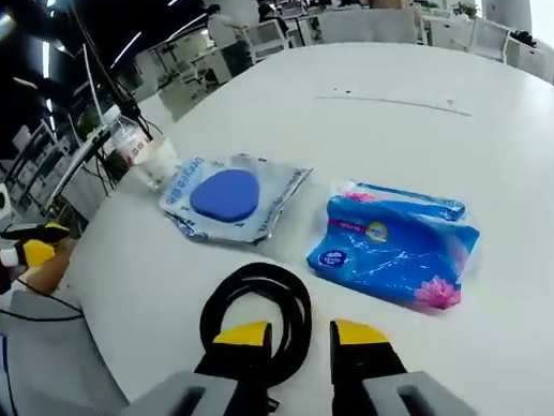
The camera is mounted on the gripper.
Guess how far the tissue pack at (391, 254) is from the lens. I need it in centimetres. -> 16.2 centimeters
Guess how far point (242, 41) is from the lens. I need it in centimetres. -> 277.0 centimeters
Guess how far point (402, 108) is from the lens. I need it in centimetres. -> 30.4 centimeters
Guess how far the coil at (257, 302) is from the lens. I need it in centimetres. -> 18.6 centimeters
Guess how far point (226, 74) is from the lens. I need it in centimetres. -> 365.5 centimeters
